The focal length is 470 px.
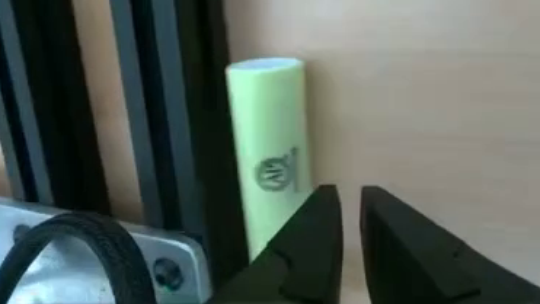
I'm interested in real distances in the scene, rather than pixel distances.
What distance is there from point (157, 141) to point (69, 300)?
6.6cm

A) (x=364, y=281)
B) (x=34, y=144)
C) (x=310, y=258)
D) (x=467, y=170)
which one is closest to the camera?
(x=310, y=258)

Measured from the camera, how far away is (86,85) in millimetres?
163

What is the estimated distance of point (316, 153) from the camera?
12.5 cm

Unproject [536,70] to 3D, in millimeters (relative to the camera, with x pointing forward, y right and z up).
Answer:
(93, 55, 17)

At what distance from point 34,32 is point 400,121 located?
0.121 meters

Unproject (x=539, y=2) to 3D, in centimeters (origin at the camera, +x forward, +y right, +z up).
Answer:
(8.8, 5.3, 3.0)

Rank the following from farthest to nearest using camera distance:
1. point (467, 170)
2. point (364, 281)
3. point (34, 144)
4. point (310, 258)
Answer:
point (34, 144)
point (364, 281)
point (467, 170)
point (310, 258)

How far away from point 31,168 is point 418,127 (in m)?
0.134

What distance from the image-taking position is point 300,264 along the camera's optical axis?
0.230 feet

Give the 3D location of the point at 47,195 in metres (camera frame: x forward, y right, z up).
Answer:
(0.169, -0.077, -0.015)

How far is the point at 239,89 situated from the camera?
0.112 metres

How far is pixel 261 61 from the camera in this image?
118 millimetres

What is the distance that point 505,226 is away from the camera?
0.355ft

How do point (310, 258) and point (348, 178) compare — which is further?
point (348, 178)

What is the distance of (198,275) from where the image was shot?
0.442 ft

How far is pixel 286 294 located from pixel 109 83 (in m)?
0.116

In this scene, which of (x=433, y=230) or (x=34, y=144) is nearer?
(x=433, y=230)

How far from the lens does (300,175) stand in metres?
0.121

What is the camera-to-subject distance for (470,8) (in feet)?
0.309

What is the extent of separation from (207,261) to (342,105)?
0.059 meters

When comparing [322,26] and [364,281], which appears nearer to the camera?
[322,26]

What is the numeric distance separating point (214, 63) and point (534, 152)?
0.264ft
